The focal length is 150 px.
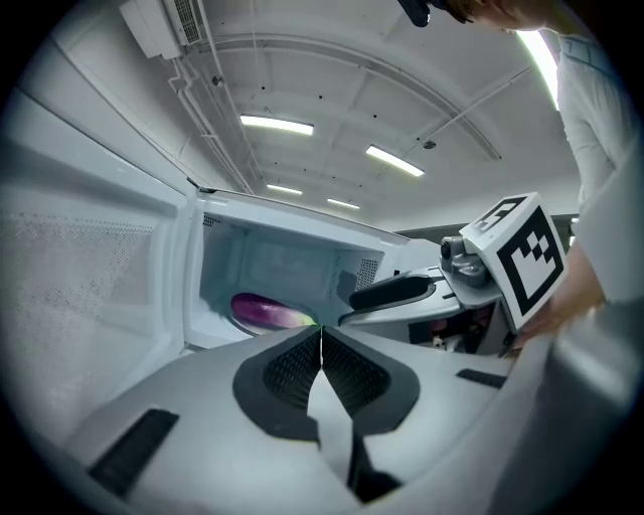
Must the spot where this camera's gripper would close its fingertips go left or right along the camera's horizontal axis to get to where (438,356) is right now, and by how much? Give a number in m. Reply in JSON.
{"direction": "right", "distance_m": 0.044}

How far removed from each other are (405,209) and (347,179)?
2.005 metres

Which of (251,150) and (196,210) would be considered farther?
(251,150)

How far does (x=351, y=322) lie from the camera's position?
11.7 centimetres

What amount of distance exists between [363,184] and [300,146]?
2.315 m

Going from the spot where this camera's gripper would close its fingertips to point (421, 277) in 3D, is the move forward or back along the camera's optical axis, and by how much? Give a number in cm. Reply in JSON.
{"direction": "forward", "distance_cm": 3.1}

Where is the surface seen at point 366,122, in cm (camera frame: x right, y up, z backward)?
(84.6, 252.3, -225.6)

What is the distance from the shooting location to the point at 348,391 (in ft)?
0.234

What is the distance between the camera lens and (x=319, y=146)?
3189 mm

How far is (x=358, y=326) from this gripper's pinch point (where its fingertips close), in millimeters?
22

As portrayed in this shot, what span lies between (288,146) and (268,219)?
4212mm

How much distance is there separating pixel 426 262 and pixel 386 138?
11.581ft

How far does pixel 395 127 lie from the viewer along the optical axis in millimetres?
2181

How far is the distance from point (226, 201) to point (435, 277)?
0.256 metres

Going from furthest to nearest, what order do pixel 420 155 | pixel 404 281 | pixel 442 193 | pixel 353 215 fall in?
pixel 353 215 > pixel 442 193 > pixel 420 155 > pixel 404 281

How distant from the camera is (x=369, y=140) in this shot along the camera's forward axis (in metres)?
2.699

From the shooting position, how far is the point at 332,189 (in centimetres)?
515.4

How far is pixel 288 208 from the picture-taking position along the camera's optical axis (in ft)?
0.632

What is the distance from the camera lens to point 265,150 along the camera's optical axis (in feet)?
11.484

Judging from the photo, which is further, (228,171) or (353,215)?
(353,215)

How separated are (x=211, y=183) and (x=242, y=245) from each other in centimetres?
403.9

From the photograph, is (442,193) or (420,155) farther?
(442,193)

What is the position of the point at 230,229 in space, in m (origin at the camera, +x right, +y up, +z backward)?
(-0.196, 0.056, -0.297)

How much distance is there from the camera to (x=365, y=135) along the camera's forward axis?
2585mm

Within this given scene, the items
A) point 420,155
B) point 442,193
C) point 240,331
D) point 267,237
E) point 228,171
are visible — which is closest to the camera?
point 240,331

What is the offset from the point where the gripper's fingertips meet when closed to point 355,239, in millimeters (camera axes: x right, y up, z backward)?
(41, 76, -106)

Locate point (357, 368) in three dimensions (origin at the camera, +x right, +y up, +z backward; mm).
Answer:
(18, -58, -67)
